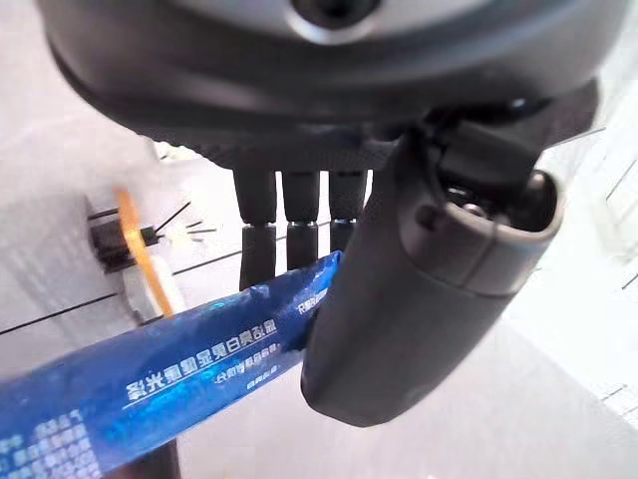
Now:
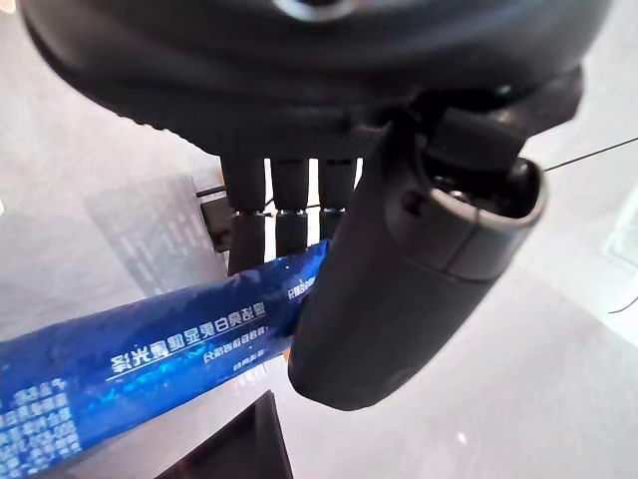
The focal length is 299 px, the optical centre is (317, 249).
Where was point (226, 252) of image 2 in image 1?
moved
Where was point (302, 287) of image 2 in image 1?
moved
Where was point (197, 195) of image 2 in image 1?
moved
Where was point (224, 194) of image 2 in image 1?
moved
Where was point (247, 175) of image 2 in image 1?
on the gripper
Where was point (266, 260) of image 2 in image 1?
moved
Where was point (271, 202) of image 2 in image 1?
moved
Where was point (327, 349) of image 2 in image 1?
on the gripper
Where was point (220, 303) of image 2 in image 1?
on the gripper
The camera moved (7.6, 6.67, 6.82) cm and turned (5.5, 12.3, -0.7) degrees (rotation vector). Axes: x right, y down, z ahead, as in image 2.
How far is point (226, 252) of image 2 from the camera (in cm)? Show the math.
In image 1: it moved, so can't triangulate
Depth by eye ≈ 5.8 cm
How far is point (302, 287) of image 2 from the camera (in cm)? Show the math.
In image 1: it moved, so can't triangulate
Depth by eye ≈ 7.3 cm
